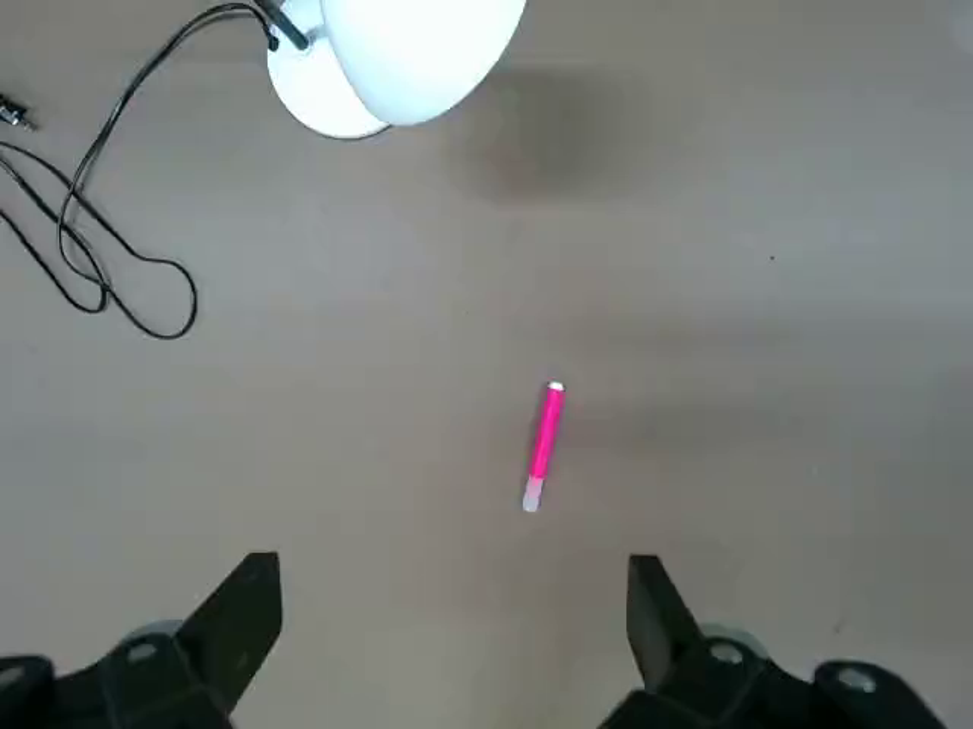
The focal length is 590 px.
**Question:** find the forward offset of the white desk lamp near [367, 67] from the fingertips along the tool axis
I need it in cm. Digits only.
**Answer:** 15.3

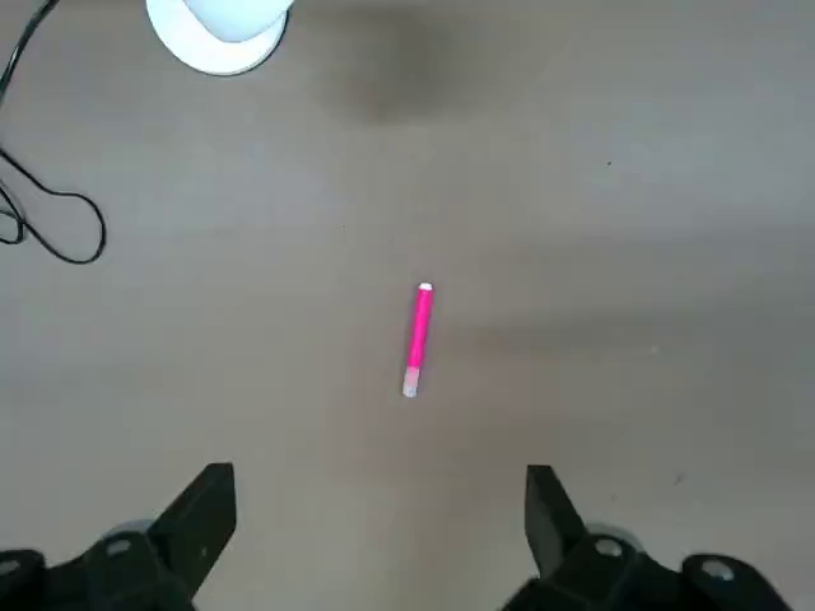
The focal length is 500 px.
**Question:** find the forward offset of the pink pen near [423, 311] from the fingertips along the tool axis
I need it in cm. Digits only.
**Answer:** 40.2

